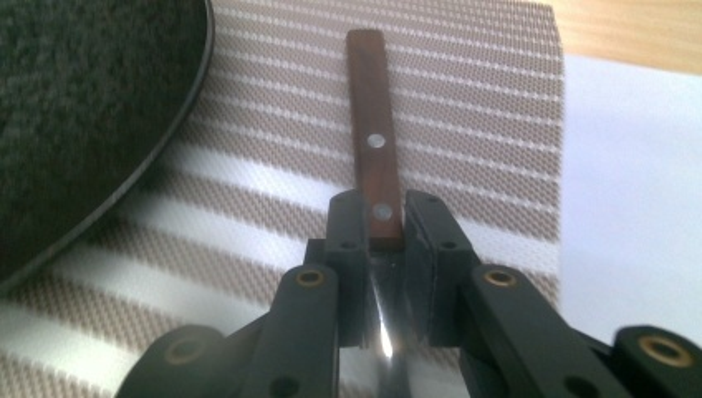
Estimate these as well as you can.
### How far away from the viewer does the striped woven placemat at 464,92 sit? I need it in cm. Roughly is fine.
The striped woven placemat at 464,92 sits about 14 cm away.

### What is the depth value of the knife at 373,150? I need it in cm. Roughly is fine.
Depth: 10 cm.

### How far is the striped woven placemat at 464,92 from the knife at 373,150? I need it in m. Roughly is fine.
My estimate is 0.06 m.

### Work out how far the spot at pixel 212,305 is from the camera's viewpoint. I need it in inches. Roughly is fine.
4 in or so.

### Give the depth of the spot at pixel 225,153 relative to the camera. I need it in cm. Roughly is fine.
I'd estimate 13 cm.

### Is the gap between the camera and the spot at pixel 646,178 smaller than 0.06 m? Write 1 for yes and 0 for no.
0

